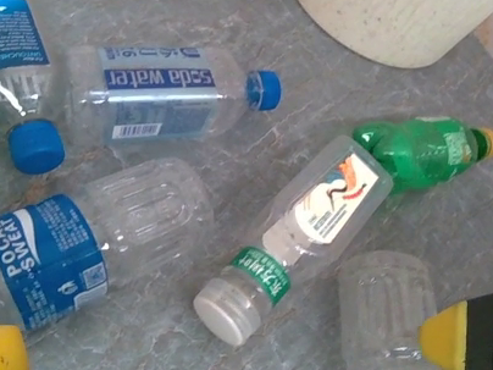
Could you work out the 3D offset from the gripper's fingertips to the blue label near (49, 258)? Three numbers please, in metres, along the camera axes: x right, y down, z forward.

[-0.100, 0.008, 0.141]

